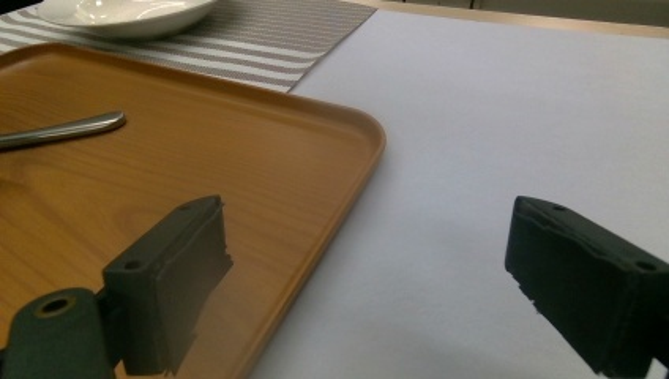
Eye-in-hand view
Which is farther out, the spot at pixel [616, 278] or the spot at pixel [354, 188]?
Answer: the spot at pixel [354, 188]
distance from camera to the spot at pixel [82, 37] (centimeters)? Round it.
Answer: roughly 37 centimetres
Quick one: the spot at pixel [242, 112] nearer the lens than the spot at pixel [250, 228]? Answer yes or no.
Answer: no
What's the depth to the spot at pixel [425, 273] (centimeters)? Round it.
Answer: roughly 16 centimetres
